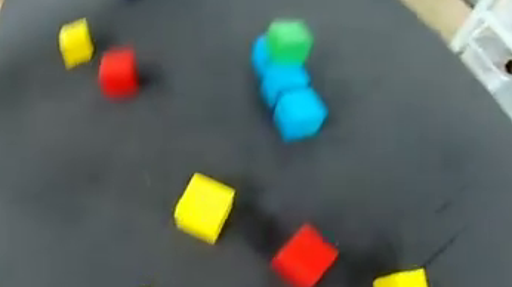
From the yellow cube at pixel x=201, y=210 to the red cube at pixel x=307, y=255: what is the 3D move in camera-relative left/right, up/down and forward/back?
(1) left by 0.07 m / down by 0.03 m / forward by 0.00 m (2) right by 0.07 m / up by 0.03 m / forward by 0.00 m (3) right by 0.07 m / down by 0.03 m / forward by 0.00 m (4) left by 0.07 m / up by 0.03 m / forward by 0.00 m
3
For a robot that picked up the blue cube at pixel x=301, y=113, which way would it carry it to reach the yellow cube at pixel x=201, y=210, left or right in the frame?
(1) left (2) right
1
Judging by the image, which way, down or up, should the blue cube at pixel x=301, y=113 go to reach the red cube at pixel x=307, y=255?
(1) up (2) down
2
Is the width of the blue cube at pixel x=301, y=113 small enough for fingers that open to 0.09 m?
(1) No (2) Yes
2
